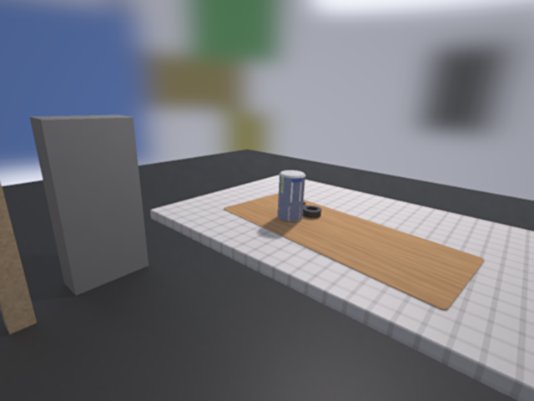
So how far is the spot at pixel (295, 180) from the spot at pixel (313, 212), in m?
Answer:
0.114
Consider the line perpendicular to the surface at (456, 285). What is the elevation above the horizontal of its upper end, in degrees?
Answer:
90
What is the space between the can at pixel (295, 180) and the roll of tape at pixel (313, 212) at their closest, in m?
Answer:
0.009
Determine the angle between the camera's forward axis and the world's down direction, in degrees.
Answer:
71
